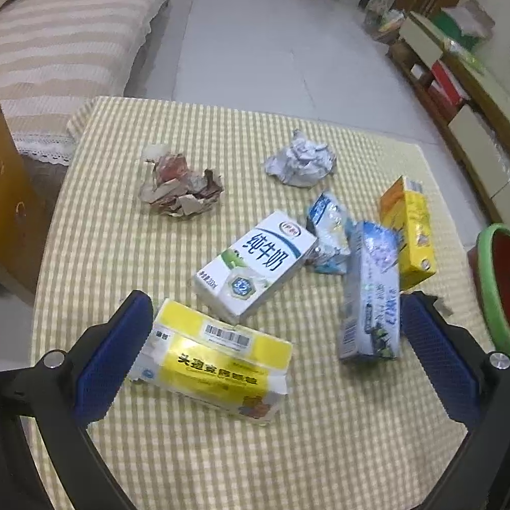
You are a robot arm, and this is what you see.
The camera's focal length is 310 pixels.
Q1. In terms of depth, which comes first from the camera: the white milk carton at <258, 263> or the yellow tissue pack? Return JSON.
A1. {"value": "yellow tissue pack"}

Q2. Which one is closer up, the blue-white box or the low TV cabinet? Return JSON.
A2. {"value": "blue-white box"}

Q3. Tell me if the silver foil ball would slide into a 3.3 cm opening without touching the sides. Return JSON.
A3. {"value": false}

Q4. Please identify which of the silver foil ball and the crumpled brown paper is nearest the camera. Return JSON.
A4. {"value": "crumpled brown paper"}

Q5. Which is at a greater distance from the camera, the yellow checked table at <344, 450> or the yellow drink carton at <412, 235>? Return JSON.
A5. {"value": "yellow drink carton"}

